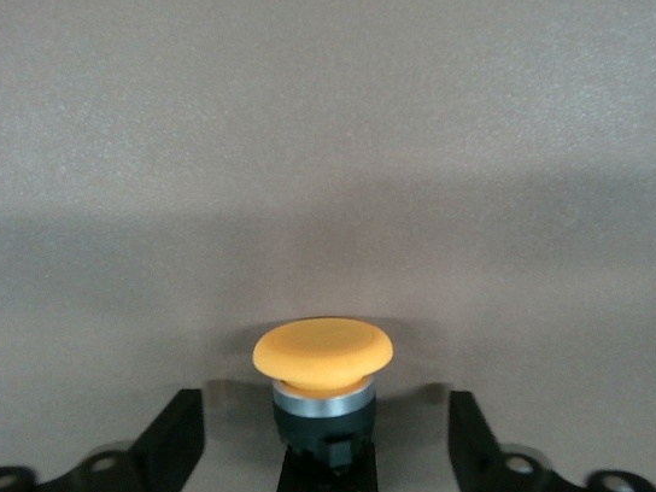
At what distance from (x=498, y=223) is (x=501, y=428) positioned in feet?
0.220

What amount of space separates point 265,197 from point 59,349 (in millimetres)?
83

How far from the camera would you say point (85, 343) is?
0.152 metres

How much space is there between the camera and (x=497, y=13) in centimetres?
13.0

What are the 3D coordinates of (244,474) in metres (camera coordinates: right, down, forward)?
(-0.028, 0.076, 0.156)

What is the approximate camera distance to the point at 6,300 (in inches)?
5.98

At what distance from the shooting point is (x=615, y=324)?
0.141 metres

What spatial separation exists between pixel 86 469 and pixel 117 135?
0.296ft

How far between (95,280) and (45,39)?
0.072 meters

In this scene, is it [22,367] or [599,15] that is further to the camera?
[22,367]

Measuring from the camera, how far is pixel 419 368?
0.147m

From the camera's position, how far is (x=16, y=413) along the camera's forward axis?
15.7 centimetres

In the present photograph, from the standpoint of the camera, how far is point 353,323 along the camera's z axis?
0.139 meters

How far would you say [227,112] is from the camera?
139mm

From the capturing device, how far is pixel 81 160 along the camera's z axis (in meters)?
0.144

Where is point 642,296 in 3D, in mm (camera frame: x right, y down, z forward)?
(98, 16, 139)

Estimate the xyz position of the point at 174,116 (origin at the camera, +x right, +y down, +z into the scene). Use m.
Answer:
(-0.045, -0.038, 0.140)

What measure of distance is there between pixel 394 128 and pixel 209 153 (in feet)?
0.182

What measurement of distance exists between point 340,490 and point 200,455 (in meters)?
0.054
